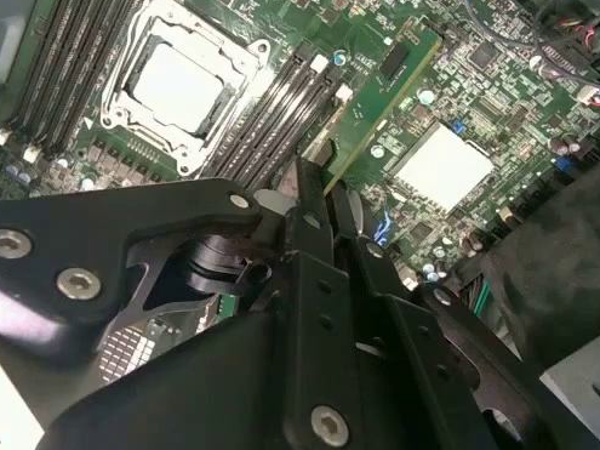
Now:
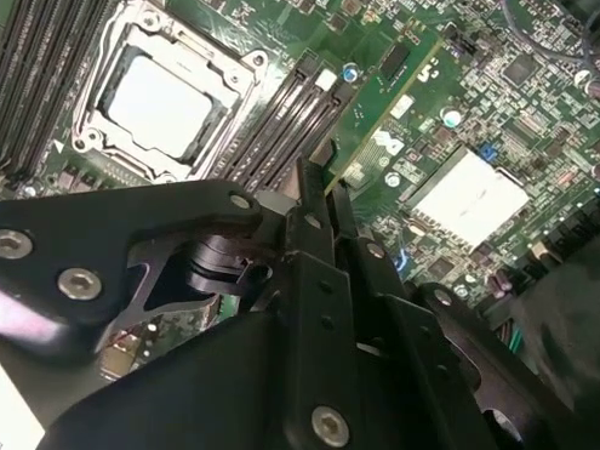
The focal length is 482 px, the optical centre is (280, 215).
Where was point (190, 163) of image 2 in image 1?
[203, 137]
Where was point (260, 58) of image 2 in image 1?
[263, 46]
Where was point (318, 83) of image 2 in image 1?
[312, 66]
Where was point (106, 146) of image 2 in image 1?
[130, 122]
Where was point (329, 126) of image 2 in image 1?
[323, 107]
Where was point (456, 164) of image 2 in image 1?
[430, 136]
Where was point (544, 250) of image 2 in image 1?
[510, 213]
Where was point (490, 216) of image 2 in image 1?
[460, 183]
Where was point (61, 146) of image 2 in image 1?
[90, 123]
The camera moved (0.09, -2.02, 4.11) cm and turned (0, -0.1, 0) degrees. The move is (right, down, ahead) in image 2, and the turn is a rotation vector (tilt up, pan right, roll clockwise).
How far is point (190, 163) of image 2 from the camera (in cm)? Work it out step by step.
Match in image 1: (203, 137)
Lens distortion: small
With the camera's turn undone = (203, 137) rotated by (0, 0.1, 0) degrees = (204, 137)
Shift in y = 137 - 163 = -26 px
Pixels from centre = 137 - 215 = -78 px
Depth = (focal length · move down - pixels from centre · move ahead) / shift = (482 · (-2.02) - (-78) · 4.11) / (-26) = (-973.64 - (-320.58)) / (-26) = -653.06 / (-26) = 25.1 cm
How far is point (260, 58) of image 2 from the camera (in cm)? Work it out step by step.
Match in image 1: (263, 46)
Lens distortion: small
With the camera's turn undone = (263, 46) rotated by (0, 0.1, 0) degrees = (264, 46)
Shift in y = 46 - 58 = -12 px
Pixels from centre = 46 - 215 = -169 px
Depth = (focal length · move down - pixels from centre · move ahead) / shift = (482 · (-2.02) - (-169) · 4.11) / (-12) = (-973.64 - (-694.59)) / (-12) = -279.05 / (-12) = 23.3 cm
